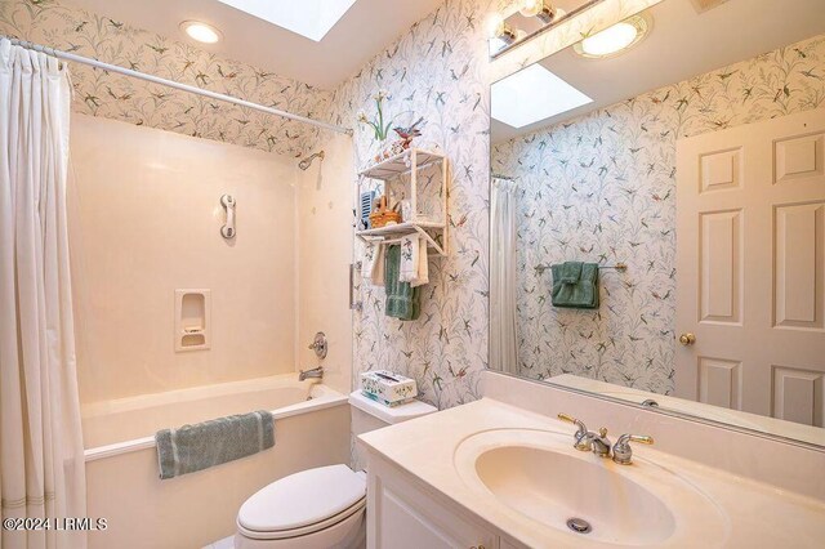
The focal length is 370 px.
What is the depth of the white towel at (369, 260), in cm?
188.0
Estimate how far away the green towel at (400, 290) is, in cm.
170.6
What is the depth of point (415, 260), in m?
1.544
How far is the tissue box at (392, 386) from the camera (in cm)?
165.7
